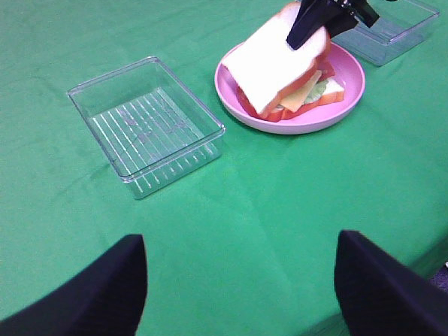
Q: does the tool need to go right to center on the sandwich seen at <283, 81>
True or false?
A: true
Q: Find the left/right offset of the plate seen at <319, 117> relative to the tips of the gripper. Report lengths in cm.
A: right 11.5 cm
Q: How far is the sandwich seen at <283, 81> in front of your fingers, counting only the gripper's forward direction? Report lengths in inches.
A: approximately 14.5 in
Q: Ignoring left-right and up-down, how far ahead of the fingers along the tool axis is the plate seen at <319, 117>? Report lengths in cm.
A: approximately 38.7 cm
